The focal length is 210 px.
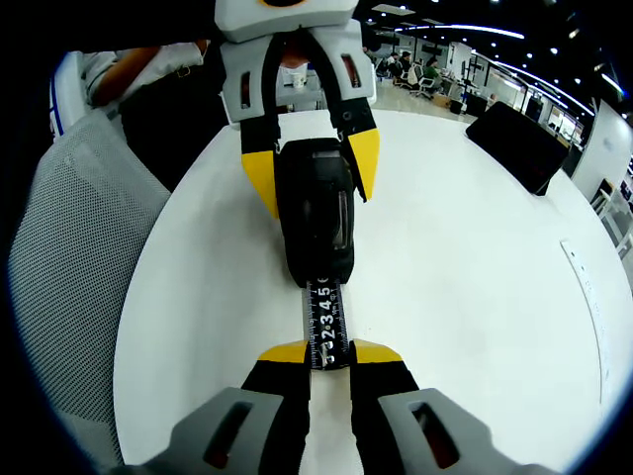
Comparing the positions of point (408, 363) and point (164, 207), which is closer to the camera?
point (408, 363)

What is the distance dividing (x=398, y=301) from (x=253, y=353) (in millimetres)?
108

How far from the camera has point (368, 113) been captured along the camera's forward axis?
0.110 m

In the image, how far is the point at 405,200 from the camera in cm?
21.1

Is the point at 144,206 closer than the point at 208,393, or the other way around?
the point at 208,393

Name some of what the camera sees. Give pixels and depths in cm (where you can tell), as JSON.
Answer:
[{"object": "blade", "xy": [323, 322], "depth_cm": 12.1}, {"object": "power strip", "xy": [589, 288]}, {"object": "tablet", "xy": [519, 138]}, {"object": "chair", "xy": [70, 229]}, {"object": "case", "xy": [317, 223], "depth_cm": 11.3}]

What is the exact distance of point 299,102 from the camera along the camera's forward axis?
0.803 m

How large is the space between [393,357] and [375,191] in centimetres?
17.8

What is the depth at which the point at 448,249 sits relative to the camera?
0.168m

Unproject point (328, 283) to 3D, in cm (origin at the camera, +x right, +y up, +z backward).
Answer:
(0.3, -2.7, -13.8)

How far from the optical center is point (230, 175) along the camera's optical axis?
258 mm

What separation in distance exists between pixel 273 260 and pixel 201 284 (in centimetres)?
6.8

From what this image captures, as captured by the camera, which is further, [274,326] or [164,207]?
[164,207]

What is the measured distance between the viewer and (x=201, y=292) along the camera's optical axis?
15.0 centimetres

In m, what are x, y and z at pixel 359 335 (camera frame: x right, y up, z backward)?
(0.023, -0.061, -0.128)

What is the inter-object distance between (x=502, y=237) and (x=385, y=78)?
549.0 centimetres

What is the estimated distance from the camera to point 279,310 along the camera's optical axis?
5.55 inches

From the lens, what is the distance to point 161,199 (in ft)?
0.785
